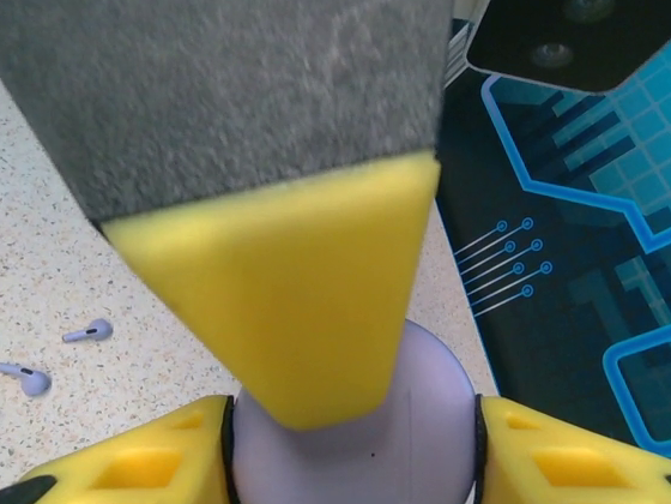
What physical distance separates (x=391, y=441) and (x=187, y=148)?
0.199 ft

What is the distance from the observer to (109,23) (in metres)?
0.041

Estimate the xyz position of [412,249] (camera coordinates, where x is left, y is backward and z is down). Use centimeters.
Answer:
(-0.8, -4.9, 0.0)

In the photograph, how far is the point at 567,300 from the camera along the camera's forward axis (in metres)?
0.627

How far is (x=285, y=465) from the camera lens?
79 mm

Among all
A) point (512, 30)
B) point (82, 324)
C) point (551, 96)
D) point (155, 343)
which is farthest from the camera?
point (551, 96)

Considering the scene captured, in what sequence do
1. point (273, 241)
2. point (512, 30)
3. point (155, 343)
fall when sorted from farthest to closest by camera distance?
1. point (155, 343)
2. point (512, 30)
3. point (273, 241)

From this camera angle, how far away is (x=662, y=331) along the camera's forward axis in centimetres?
53.3

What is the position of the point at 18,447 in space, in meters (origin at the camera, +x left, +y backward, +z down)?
(0.211, -0.316, 0.130)

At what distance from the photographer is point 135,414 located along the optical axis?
0.368 m

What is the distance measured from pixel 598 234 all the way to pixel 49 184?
63.0cm

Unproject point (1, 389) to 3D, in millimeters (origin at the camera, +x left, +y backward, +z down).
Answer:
(229, -326, 94)

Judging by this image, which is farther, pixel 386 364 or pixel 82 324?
pixel 82 324

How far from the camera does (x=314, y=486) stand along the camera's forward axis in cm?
7.8

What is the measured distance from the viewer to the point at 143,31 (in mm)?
41

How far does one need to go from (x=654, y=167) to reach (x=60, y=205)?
65.7 centimetres

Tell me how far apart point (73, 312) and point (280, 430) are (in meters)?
0.360

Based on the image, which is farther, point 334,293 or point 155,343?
point 155,343

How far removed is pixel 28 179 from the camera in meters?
0.406

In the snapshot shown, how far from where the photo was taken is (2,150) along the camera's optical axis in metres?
0.404

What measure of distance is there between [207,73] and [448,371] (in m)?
0.066

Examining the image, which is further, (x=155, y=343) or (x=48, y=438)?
(x=155, y=343)

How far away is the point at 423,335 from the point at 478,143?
764 mm
